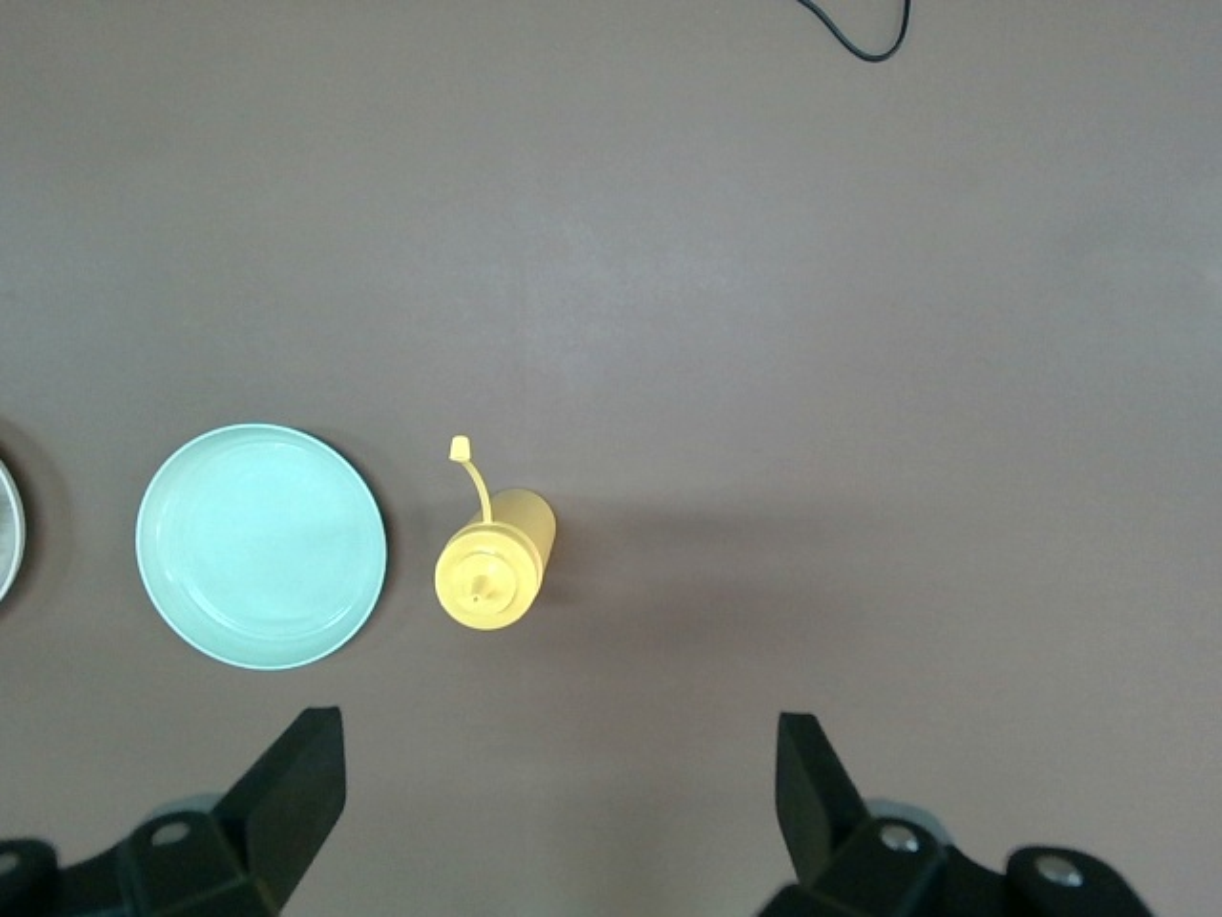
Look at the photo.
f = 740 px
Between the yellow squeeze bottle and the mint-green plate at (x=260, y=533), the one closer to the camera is the yellow squeeze bottle.
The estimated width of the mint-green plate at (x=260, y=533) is 19.7 centimetres.
